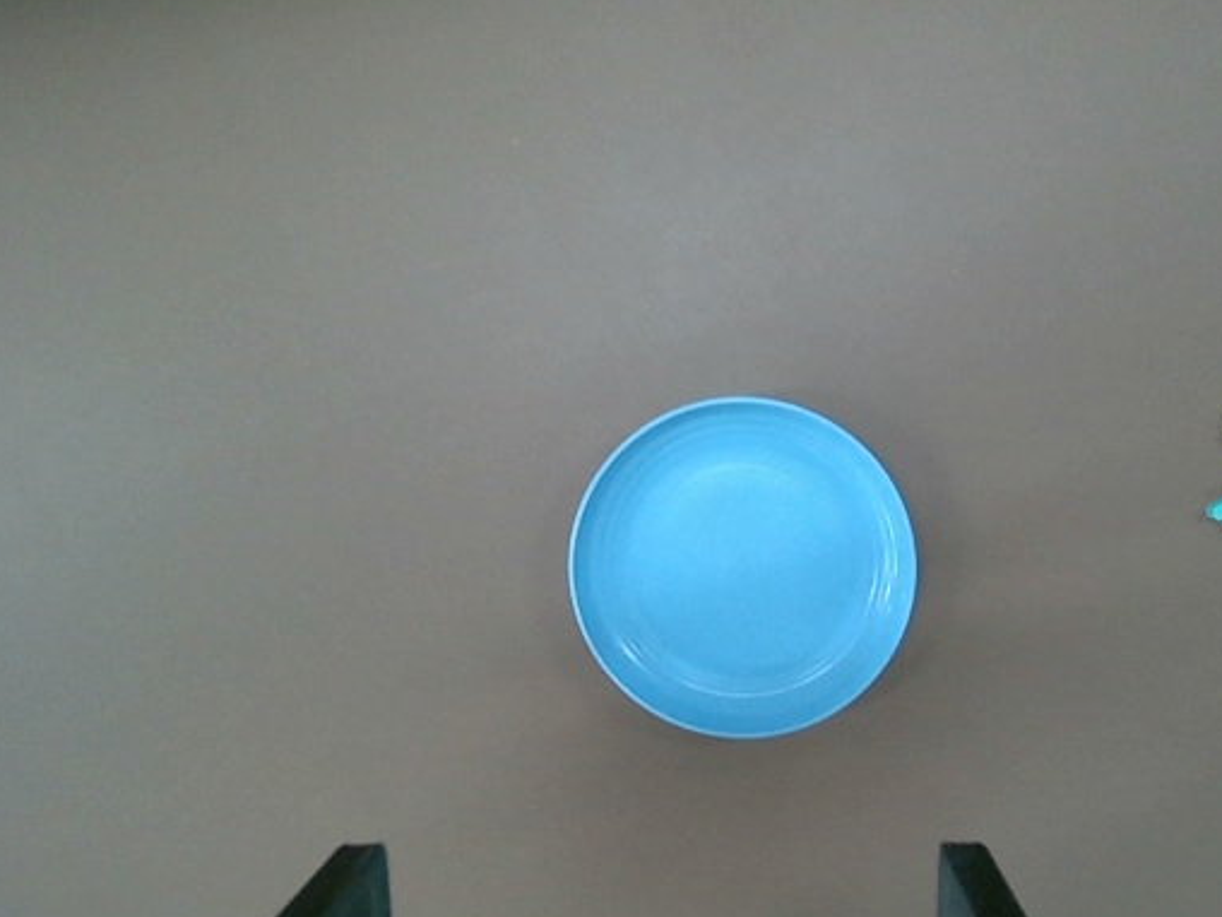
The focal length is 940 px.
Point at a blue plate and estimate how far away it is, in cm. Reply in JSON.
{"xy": [742, 559], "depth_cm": 54.9}
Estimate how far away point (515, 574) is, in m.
0.56
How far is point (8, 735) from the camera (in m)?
0.59
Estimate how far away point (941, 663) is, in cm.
55.9
